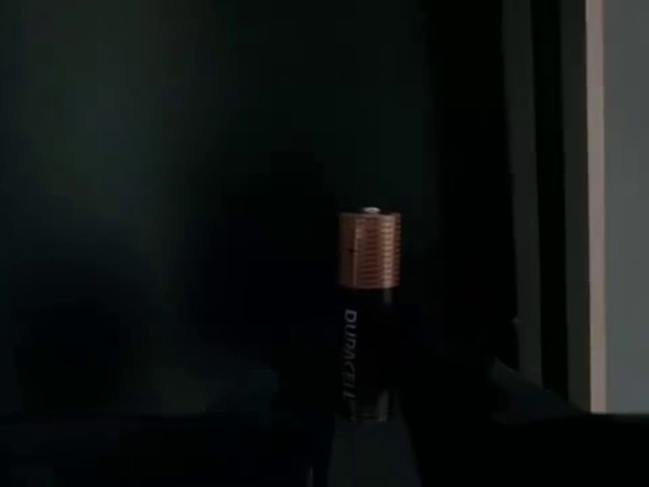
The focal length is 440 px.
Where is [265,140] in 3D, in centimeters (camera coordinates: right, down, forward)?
(-1.3, -2.3, 9.6)

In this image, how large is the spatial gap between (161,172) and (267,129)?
24 millimetres

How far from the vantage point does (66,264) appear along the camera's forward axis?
9.4 centimetres

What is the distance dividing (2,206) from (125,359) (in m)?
0.041

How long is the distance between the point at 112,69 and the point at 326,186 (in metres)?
0.051

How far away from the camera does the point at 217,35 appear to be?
9.1cm

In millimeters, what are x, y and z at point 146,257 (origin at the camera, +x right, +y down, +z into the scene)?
(-39, 3, 96)

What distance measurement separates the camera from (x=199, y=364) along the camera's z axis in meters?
0.102

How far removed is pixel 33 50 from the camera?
0.284 feet

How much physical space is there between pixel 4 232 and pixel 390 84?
0.290ft

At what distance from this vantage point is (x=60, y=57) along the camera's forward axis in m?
0.088

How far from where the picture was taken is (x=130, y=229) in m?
0.094

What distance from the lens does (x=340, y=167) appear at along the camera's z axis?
99 millimetres

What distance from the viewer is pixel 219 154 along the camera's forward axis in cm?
9.5
